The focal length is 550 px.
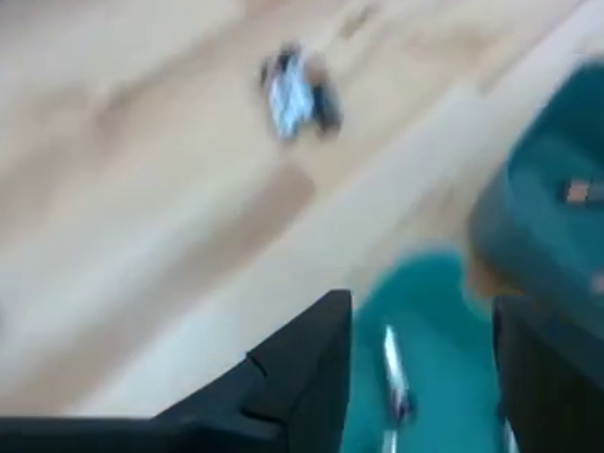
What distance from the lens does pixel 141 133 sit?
33.7 centimetres

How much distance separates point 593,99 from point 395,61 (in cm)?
13.7

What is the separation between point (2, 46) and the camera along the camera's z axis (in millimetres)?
344

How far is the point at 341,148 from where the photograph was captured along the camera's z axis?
0.351m

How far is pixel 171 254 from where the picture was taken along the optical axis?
0.316 metres

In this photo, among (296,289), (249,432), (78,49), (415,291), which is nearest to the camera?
(249,432)

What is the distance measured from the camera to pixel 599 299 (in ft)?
0.872

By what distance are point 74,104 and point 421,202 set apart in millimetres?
217

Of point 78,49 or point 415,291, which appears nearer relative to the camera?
point 415,291

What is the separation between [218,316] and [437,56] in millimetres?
237

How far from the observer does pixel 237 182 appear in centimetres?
33.5

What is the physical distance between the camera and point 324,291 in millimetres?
320

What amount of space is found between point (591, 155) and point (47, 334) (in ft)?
1.174

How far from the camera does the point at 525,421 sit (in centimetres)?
8.4

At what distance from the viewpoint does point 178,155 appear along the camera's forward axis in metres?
0.336

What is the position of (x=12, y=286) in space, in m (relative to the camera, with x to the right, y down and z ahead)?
(-0.147, 0.031, 0.301)

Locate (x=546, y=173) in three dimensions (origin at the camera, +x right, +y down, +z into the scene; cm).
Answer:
(17.0, -3.7, 36.0)

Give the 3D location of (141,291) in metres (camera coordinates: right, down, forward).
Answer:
(-0.085, 0.035, 0.308)

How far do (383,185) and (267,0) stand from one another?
6.05 inches

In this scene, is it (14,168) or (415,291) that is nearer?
(415,291)

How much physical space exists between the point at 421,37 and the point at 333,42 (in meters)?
0.067

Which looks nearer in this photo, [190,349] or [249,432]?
[249,432]

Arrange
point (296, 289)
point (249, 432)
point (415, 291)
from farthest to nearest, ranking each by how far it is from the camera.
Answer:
point (296, 289), point (415, 291), point (249, 432)
